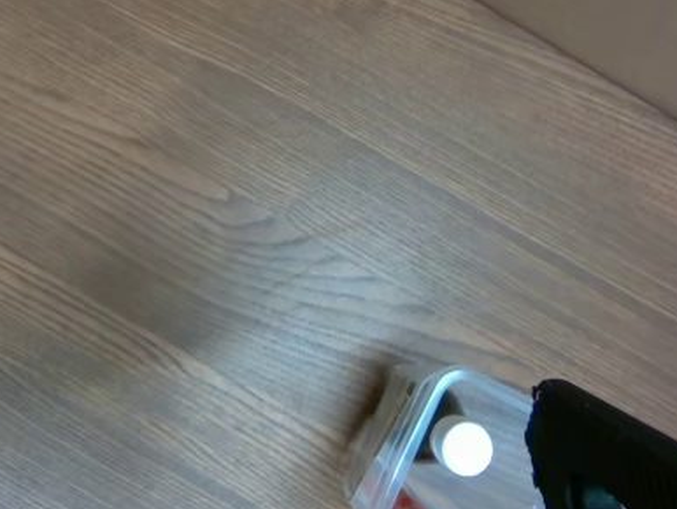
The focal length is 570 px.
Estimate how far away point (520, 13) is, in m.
0.486
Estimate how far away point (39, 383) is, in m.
0.409
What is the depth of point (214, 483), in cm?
41.3
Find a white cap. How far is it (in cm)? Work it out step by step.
Pixel: (460, 443)
Opposite edges: (444, 463), (481, 426)
Apparent size = √((481 - 444)² + (463 - 426)²) = 52 px
Actual size ≈ 3.0 cm
Distance = focal length × actual size / apparent size = 570 × 3.0 / 52 = 32.9 cm
